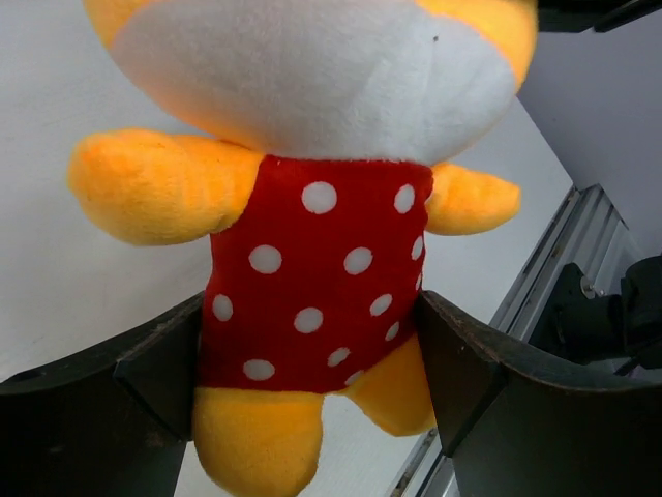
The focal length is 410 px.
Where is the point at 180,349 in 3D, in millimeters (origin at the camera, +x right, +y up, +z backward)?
(-43, -26, -112)

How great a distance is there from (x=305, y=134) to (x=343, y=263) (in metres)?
0.03

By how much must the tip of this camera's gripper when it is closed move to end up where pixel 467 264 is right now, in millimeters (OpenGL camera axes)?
(136, 6, -246)

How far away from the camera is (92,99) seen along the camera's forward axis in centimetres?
24.7

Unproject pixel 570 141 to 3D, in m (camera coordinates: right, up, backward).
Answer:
(0.353, 0.168, -0.598)

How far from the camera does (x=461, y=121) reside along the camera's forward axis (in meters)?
0.10

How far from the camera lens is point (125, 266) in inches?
9.05

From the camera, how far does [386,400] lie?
130 mm

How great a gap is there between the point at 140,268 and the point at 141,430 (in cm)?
16.3

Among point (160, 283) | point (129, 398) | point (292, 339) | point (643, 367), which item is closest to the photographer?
point (129, 398)

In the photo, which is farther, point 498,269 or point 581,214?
point 581,214

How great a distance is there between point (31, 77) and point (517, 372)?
0.29m

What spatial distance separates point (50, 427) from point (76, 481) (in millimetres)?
16

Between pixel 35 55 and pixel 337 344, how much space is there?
259mm

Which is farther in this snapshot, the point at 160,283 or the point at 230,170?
the point at 160,283

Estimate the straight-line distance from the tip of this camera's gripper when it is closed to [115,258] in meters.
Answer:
0.14

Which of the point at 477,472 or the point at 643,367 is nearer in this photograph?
the point at 477,472

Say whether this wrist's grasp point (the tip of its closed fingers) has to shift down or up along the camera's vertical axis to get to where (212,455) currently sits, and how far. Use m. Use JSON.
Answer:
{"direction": "down", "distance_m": 0.037}

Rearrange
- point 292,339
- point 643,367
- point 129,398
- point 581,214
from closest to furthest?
1. point 129,398
2. point 292,339
3. point 643,367
4. point 581,214

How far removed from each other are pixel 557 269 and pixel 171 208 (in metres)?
0.50

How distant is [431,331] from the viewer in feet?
0.41

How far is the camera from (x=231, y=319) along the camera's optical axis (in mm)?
106

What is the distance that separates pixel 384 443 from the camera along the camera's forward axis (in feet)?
0.94

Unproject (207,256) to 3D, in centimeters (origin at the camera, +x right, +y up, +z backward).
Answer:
(-8.0, -0.1, -25.7)

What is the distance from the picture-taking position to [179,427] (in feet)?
0.36

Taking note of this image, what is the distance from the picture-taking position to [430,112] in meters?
0.10

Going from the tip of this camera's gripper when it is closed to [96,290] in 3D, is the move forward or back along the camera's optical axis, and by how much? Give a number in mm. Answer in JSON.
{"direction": "forward", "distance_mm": 69}
